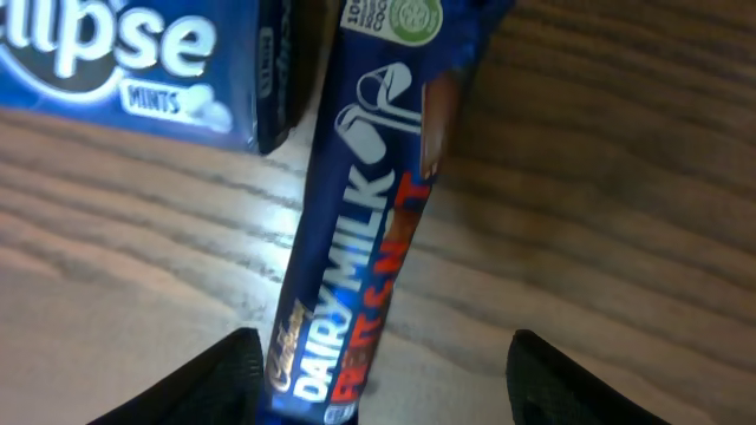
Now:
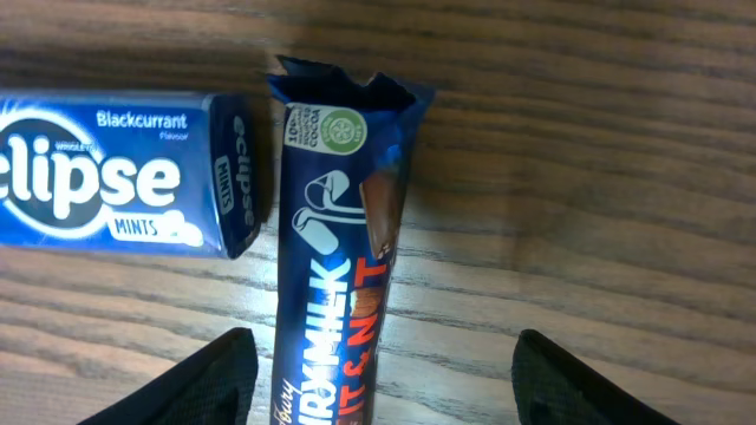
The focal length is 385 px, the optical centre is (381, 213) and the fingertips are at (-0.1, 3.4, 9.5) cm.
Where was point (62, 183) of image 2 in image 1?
[69, 32]
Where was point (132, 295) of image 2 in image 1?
[132, 194]
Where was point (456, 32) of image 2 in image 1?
out of view
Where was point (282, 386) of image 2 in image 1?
[293, 308]
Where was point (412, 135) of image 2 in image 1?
[486, 38]
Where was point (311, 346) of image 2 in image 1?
[332, 267]
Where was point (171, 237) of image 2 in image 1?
[194, 118]
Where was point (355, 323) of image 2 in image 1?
[385, 247]
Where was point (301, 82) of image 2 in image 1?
out of view
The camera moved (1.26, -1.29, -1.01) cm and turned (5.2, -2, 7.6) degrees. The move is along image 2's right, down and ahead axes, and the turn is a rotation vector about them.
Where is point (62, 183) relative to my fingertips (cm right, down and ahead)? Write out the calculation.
In image 1: (69, 32)
Lens distortion: small
Without the rotation = (69, 32) rotated by (-5.2, 2, -7.6) degrees = (83, 116)
Parallax in y = 116 − 183 = -67 px
Pixels from centre = 116 − 213 = -97 px
Depth = (focal length × move down − pixels from centre × move ahead) / parallax = (385 × (-1.29) − (-97) × (-1.01)) / (-67) = (-496.65 − 97.97) / (-67) = -594.62 / (-67) = 8.9 cm
Right of the camera = (x − centre x) × depth / focal length = (62 − 381) × 8.9 / 385 = -7.4 cm
Down from the camera = (y − centre y) × depth / focal length = (183 − 213) × 8.9 / 385 = -0.7 cm
Offset = (right, down, depth) − fingertips = (-7.4, -0.7, 8.9) − (-0.1, 3.4, 9.5) = (-7.3, -4.1, -0.6) cm
Would closing now pinch that exact spot? no
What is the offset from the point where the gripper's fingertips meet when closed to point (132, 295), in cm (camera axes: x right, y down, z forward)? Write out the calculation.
In image 1: (132, 194)
Lens distortion: small
Without the rotation = (132, 194) rotated by (-5.2, 2, -7.6) degrees = (152, 261)
Parallax in y = 261 − 295 = -34 px
Pixels from centre = 261 − 213 = 48 px
Depth = (focal length × move down − pixels from centre × move ahead) / parallax = (385 × (-1.29) − 48 × (-1.01)) / (-34) = (-496.65 − (-48.48)) / (-34) = -448.17 / (-34) = 13.2 cm
Right of the camera = (x − centre x) × depth / focal length = (132 − 381) × 13.2 / 385 = -8.5 cm
Down from the camera = (y − centre y) × depth / focal length = (295 − 213) × 13.2 / 385 = 2.8 cm
Offset = (right, down, depth) − fingertips = (-8.5, 2.8, 13.2) − (-0.1, 3.4, 9.5) = (-8.4, -0.6, 3.7) cm
Would closing now pinch that exact spot? no
